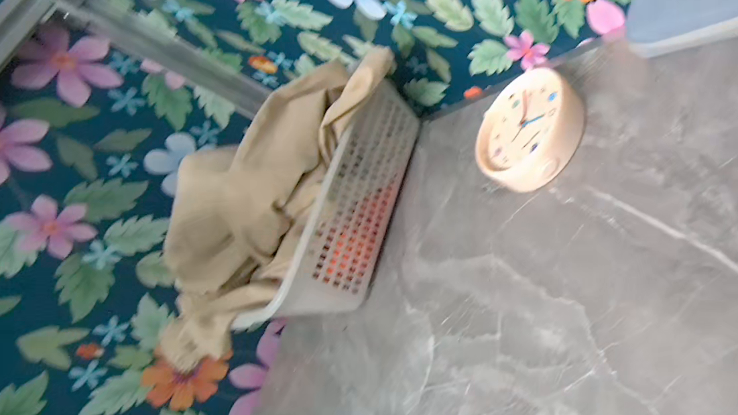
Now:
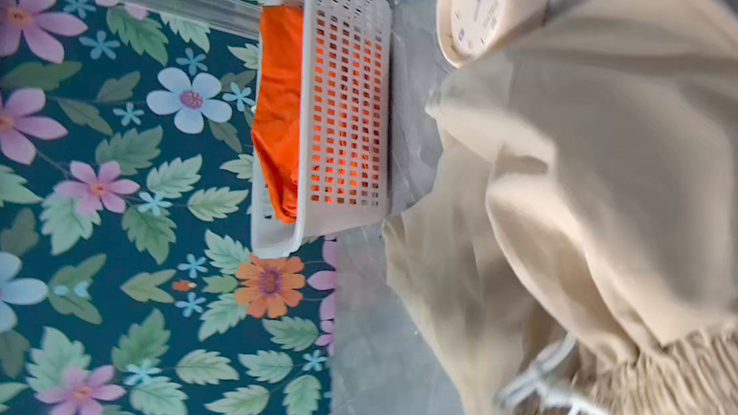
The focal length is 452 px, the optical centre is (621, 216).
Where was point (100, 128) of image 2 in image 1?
[85, 171]
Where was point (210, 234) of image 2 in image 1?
[146, 300]
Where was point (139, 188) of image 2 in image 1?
[95, 237]
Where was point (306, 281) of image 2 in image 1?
[228, 373]
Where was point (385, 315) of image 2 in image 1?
[327, 413]
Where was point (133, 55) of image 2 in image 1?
[152, 116]
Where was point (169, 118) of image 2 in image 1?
[159, 177]
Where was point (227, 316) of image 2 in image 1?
[122, 397]
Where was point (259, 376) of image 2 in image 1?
out of view
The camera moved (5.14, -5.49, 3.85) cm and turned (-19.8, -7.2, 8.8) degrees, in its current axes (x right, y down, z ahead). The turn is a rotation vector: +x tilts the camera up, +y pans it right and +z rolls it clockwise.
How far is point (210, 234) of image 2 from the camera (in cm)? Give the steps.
In image 1: (146, 300)
Lens distortion: small
Corrected for the turn = (146, 300) rotated by (19.8, 7.2, -8.8) degrees = (266, 201)
Parallax in x = 266 - 210 = 56 px
Pixels from centre = 266 - 621 = -355 px
Depth = (focal length · move right - pixels from centre · move ahead) / parallax = (452 · 5.14 - (-355) · 3.85) / 56 = (2323.28 - (-1366.75)) / 56 = 3690.03 / 56 = 65.9 cm
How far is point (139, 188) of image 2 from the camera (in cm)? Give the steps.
In image 1: (95, 237)
Lens distortion: small
Corrected for the turn = (95, 237) rotated by (19.8, 7.2, -8.8) degrees = (203, 154)
Parallax in x = 203 - 139 = 64 px
Pixels from centre = 203 - 621 = -418 px
Depth = (focal length · move right - pixels from centre · move ahead) / parallax = (452 · 5.14 - (-418) · 3.85) / 64 = (2323.28 - (-1609.3)) / 64 = 3932.58 / 64 = 61.4 cm
